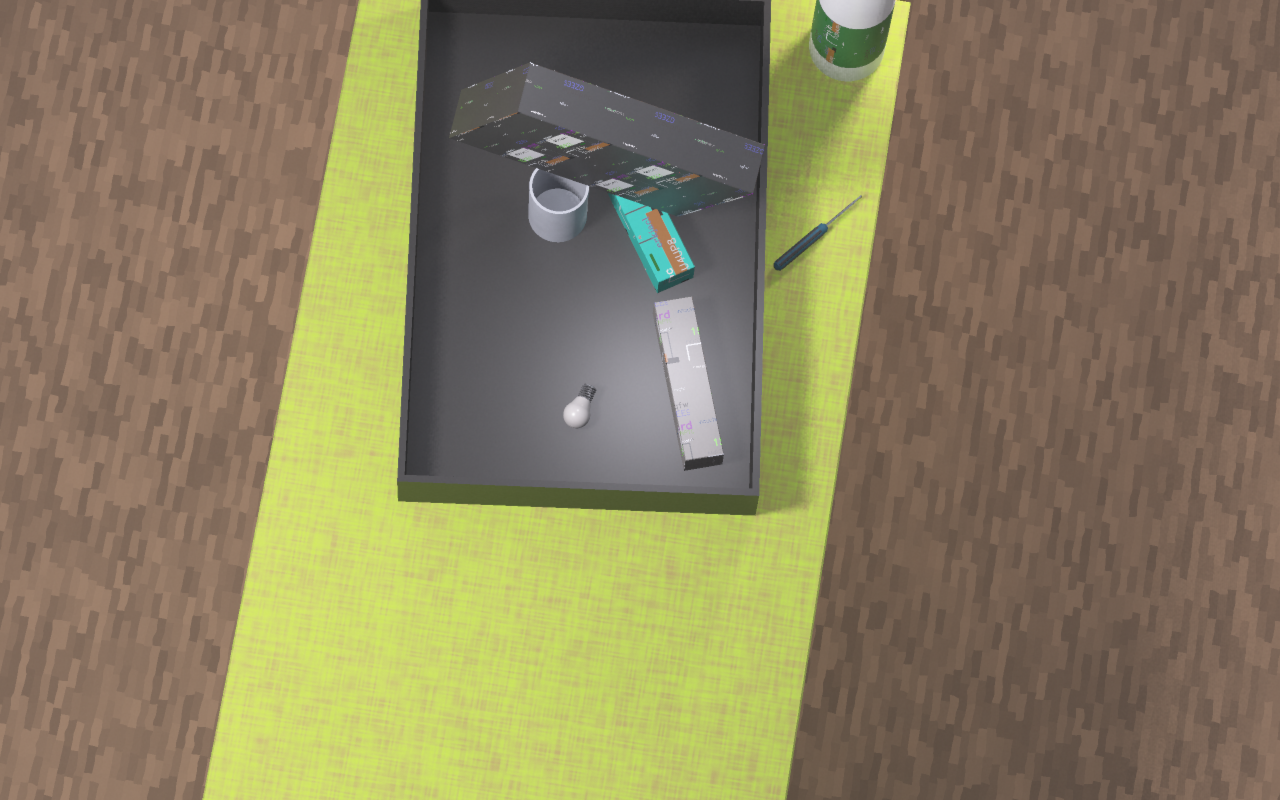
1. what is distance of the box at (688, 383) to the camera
5.4 metres
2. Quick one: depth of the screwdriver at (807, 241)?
5.5 metres
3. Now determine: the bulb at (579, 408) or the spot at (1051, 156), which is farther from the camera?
the spot at (1051, 156)
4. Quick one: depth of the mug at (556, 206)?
5.5 metres
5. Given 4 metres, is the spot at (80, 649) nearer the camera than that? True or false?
false
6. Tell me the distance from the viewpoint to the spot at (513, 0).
5.5 metres
